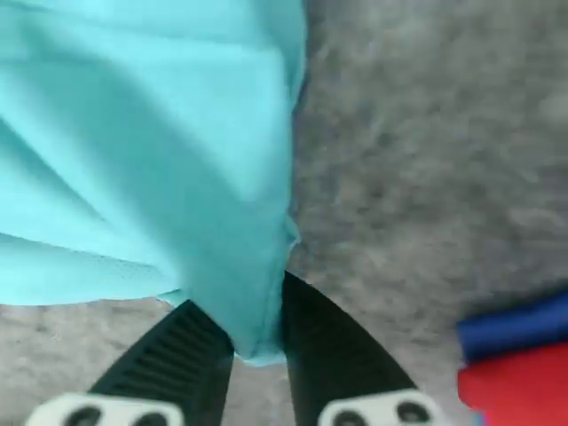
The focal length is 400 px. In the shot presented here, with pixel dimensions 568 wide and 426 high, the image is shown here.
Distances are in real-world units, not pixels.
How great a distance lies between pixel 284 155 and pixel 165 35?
4.2cm

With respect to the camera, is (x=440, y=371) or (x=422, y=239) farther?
(x=440, y=371)

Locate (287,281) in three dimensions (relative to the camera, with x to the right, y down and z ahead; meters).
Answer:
(-0.002, 0.021, 0.124)

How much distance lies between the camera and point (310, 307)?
110 mm

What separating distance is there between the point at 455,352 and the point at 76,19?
0.547 ft

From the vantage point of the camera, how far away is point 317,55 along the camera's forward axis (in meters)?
0.103

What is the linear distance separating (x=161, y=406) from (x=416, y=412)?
47mm

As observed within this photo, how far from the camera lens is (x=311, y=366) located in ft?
0.295

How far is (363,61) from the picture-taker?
0.103 metres

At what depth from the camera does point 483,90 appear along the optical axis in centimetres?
10.4

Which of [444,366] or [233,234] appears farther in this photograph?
[444,366]

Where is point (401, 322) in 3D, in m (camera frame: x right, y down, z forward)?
(0.041, 0.041, 0.152)

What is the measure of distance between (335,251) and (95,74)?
88 millimetres

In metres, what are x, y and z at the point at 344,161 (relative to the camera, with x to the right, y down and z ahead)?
(0.015, -0.015, 0.118)

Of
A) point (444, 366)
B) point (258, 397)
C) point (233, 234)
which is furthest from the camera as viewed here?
point (258, 397)

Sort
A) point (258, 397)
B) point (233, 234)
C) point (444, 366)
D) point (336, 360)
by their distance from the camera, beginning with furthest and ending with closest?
point (258, 397) > point (444, 366) > point (233, 234) > point (336, 360)

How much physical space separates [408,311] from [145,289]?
9.4 cm

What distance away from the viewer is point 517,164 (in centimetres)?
11.4

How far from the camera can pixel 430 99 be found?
0.350 feet

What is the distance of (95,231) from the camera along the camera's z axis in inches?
4.70

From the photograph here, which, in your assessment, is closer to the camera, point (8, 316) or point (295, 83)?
point (295, 83)

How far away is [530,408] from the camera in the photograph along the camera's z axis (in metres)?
0.120
